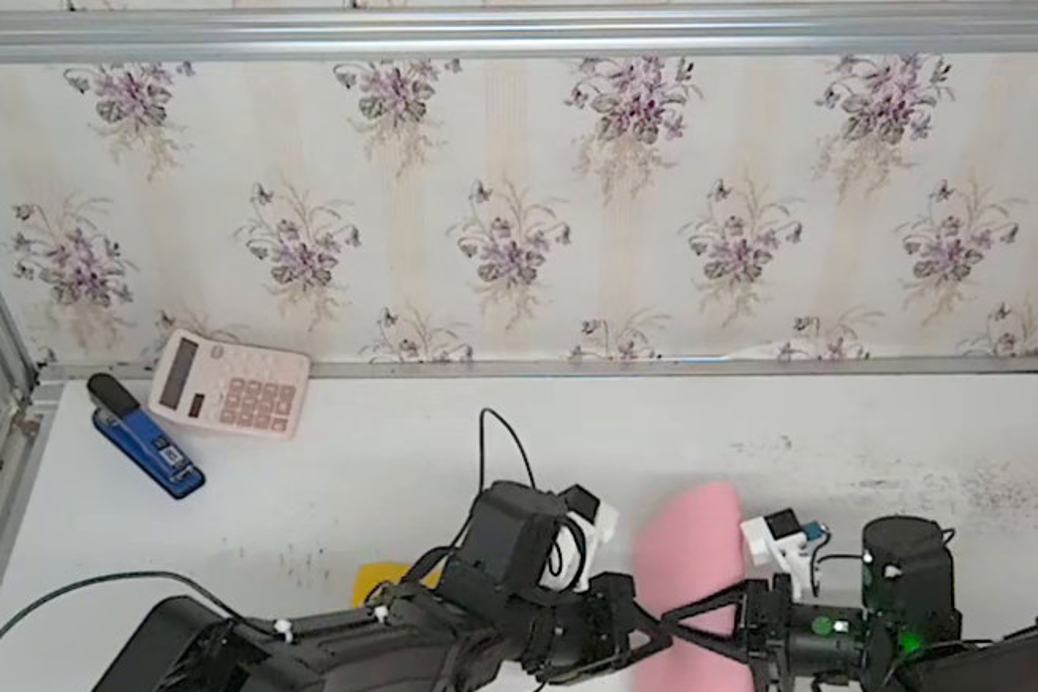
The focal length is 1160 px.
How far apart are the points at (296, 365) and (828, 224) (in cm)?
56.4
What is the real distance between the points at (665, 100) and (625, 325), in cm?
25.9
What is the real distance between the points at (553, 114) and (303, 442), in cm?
40.5
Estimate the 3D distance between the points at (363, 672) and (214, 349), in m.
0.685
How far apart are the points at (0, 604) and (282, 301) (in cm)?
40.2
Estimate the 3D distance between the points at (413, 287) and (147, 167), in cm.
27.6
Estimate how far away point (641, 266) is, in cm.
117.0
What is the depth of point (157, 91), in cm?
102.7
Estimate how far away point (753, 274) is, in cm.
120.2
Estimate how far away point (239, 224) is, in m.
1.131
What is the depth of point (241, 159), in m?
1.074
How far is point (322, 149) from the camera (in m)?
1.079
